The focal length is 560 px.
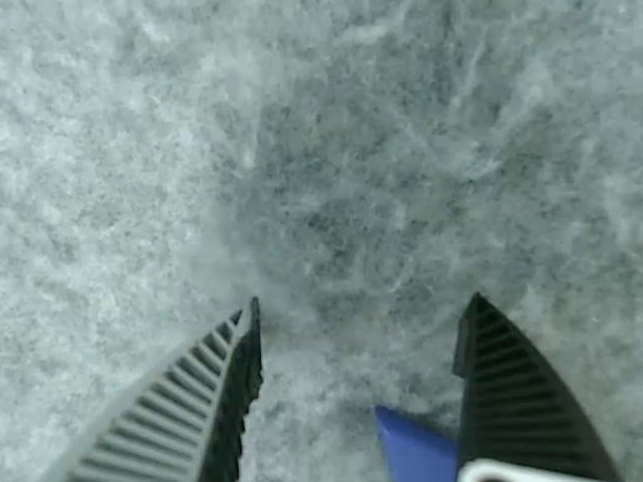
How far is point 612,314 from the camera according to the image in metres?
0.131

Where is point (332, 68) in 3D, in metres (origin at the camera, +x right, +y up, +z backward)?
(0.002, 0.036, -0.117)

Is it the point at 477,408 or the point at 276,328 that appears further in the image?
the point at 276,328

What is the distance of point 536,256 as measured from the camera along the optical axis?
12.7 cm

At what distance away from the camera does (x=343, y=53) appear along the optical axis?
0.117 metres

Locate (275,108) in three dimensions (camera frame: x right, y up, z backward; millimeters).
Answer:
(-10, 28, -119)

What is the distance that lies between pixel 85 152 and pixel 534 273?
10.3cm

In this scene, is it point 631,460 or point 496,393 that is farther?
point 631,460

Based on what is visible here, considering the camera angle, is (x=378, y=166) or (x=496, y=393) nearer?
(x=496, y=393)

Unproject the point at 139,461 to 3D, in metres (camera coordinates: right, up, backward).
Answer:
(-0.027, -0.032, -0.081)

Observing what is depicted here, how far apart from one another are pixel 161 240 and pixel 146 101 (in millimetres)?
30

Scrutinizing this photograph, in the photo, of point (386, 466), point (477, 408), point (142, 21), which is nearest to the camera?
point (477, 408)

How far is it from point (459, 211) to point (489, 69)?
0.030 meters

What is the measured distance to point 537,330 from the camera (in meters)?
0.131

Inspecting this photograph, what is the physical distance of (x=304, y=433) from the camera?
135 millimetres

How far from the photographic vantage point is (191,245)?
125mm

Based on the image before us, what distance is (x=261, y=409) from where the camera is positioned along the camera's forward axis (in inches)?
5.25

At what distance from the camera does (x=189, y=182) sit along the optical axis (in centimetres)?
12.2

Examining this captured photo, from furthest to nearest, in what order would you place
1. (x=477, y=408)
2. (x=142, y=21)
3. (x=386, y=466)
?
(x=386, y=466) > (x=142, y=21) > (x=477, y=408)

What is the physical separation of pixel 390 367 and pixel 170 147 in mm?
71

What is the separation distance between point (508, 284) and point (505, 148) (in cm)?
3.1

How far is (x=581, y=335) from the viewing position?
13.2 centimetres

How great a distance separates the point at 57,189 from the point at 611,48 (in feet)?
0.398
